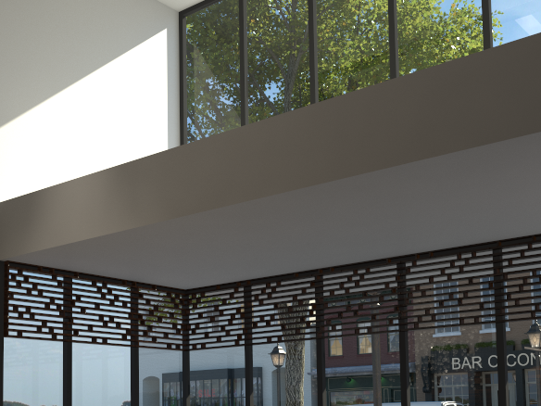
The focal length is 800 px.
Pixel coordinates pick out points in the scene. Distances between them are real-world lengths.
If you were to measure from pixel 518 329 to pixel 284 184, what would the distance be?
2505mm

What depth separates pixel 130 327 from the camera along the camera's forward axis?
7875 millimetres

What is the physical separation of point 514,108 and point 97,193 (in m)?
3.20

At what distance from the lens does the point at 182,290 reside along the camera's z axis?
27.8 feet

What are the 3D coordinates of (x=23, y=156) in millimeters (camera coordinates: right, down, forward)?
(-2210, -407, 7295)

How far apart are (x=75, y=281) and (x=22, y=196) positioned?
1.10 m

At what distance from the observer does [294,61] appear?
8.25 m

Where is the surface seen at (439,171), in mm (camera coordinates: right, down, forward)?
(958, -171, 4662)

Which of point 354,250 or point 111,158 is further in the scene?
point 111,158

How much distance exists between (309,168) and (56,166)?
3.46 metres

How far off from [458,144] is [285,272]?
11.5 ft

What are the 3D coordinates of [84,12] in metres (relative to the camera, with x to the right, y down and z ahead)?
(-1.82, -1.83, 8.25)

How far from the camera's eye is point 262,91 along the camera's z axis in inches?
332

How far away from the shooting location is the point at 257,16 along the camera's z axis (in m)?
8.67

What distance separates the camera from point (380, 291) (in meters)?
7.08

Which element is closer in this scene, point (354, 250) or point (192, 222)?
point (192, 222)

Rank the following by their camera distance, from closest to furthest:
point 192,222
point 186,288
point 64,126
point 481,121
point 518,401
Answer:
point 481,121 < point 192,222 < point 518,401 < point 64,126 < point 186,288

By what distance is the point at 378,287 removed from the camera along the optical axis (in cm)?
713

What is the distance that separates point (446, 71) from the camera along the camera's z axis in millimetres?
4481

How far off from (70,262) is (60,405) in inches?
51.7

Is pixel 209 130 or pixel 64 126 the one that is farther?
pixel 209 130

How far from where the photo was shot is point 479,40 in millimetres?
7042

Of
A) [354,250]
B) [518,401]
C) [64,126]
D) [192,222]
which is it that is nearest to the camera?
[192,222]
